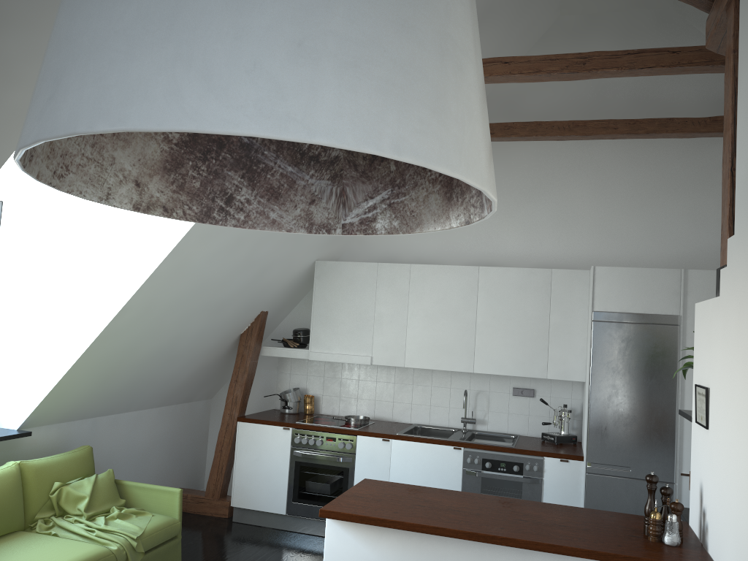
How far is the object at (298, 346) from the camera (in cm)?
617.7
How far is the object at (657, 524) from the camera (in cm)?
287.3
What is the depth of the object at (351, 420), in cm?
583.9
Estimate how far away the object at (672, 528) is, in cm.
281.6
